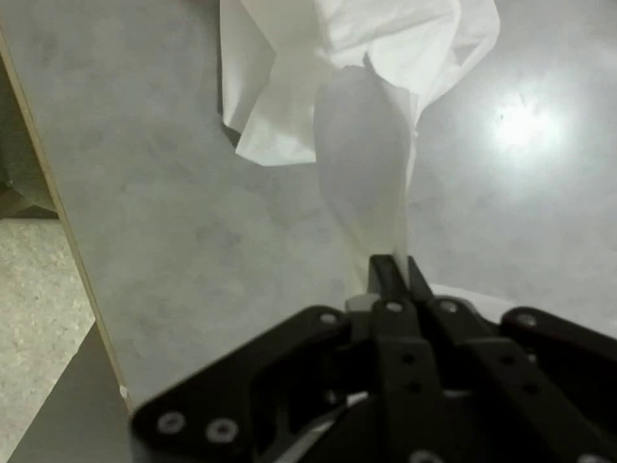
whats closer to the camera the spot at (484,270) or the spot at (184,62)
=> The spot at (184,62) is the nearer one.
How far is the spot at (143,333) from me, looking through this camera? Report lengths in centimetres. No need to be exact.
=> Roughly 57 cm from the viewpoint.
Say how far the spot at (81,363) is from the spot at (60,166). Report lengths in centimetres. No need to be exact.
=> Around 61 cm.
